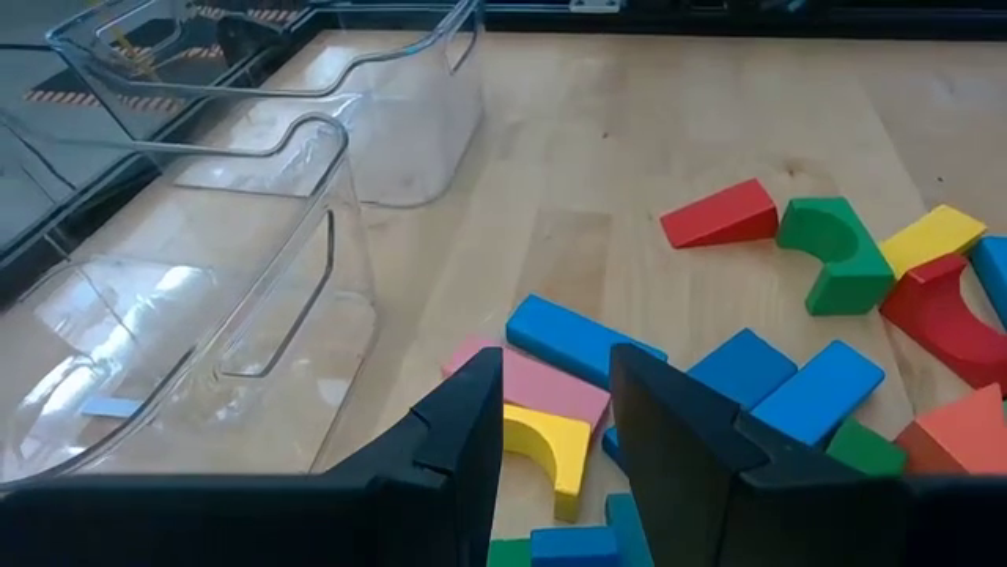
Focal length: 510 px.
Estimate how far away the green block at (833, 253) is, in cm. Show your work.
Actual span ≈ 6.5 cm
Edge pixels: (808, 199), (860, 312)
Apparent span = √((860 - 808)² + (312 - 199)²) = 124 px
Distance from the camera = focal length · actual span / apparent span = 510 · 6.5 / 124 = 26.7 cm
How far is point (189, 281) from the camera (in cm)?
30.2
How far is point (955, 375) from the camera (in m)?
0.23
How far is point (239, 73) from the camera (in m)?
0.46
